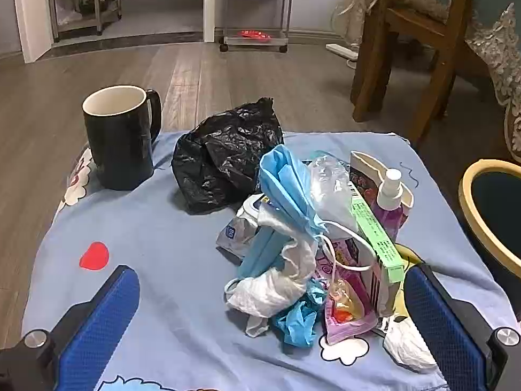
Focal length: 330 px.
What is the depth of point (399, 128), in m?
1.08
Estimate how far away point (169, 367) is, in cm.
23.3
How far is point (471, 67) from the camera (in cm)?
63.5
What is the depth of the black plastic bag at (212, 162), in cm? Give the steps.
Actual size ≈ 13.7 cm
Opposite edges: (175, 176), (282, 138)
Size in pixels = √((282 − 175)² + (176 − 138)²) = 114 px
Depth = focal length × actual size ÷ size in pixels = 330 × 13.7 ÷ 114 = 39.7 cm
